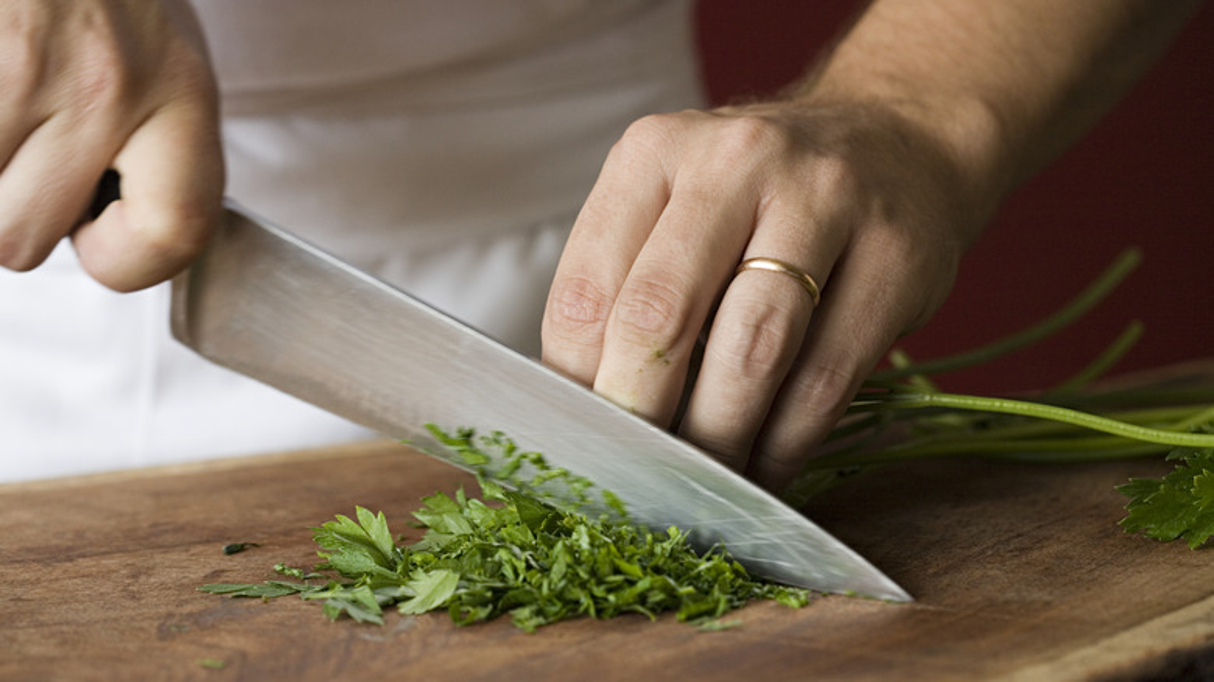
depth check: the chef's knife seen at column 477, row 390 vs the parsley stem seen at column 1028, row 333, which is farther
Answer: Looks like the parsley stem.
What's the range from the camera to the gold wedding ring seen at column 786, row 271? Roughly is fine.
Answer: Roughly 414 mm.
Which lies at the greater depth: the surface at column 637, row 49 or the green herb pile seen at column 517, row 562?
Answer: It would be the surface at column 637, row 49.
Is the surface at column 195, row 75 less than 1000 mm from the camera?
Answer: Yep.
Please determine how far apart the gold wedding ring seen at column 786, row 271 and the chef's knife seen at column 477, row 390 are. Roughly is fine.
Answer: My estimate is 83 mm.
